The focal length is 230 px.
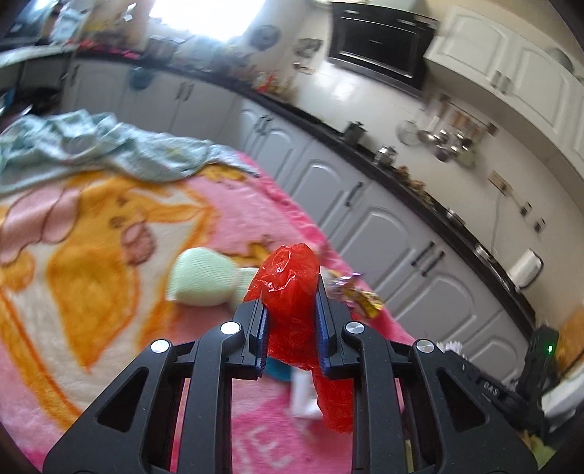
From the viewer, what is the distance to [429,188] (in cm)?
121.6

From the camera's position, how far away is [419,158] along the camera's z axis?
123.9 centimetres

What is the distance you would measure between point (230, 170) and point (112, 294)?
46.3 cm

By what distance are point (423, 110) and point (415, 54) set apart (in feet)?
1.285

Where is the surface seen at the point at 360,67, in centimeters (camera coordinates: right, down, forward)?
(51.7, -125.4, 131.4)

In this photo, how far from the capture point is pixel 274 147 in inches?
50.51

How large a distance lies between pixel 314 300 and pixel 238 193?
1.451 feet

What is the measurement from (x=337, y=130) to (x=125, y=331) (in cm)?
175.2

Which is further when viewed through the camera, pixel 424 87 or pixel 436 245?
pixel 424 87

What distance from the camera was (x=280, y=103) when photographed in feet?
4.197

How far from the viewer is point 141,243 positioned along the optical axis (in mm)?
259

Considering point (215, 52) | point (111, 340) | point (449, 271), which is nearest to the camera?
point (111, 340)

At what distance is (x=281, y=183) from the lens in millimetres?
1267

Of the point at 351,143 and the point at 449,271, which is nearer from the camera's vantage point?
the point at 449,271

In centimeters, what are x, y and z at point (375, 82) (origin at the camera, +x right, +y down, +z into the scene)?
(62.4, -113.6, 133.9)

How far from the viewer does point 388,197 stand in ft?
2.901

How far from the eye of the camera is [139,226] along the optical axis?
0.912 feet

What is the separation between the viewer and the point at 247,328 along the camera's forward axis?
8.3cm

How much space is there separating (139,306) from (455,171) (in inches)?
60.45

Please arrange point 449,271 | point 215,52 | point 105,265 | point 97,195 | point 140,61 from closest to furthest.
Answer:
point 105,265
point 97,195
point 449,271
point 140,61
point 215,52

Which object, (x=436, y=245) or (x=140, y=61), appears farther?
(x=140, y=61)

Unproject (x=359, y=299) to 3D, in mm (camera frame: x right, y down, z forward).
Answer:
(120, 111, 387)

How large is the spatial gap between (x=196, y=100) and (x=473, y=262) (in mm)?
1815
